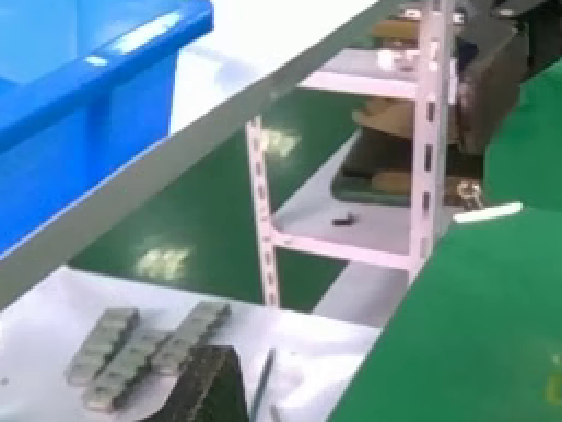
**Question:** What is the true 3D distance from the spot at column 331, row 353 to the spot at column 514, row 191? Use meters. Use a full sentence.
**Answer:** The distance from the spot at column 331, row 353 to the spot at column 514, row 191 is 0.58 metres.

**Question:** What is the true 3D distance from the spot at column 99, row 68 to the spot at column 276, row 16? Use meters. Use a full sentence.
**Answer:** The distance from the spot at column 99, row 68 to the spot at column 276, row 16 is 0.26 metres.

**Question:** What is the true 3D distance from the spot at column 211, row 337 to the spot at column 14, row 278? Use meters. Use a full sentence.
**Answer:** The distance from the spot at column 211, row 337 to the spot at column 14, row 278 is 0.63 metres.

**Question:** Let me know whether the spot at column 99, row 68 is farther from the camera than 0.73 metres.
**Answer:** No.

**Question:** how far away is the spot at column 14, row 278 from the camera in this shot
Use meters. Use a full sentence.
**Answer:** The depth of the spot at column 14, row 278 is 0.38 metres.

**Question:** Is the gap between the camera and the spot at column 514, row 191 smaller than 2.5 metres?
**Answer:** Yes.

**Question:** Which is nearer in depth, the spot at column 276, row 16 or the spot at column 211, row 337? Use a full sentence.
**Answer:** Comparing the spot at column 276, row 16 with the spot at column 211, row 337, the nearer to the camera is the spot at column 276, row 16.

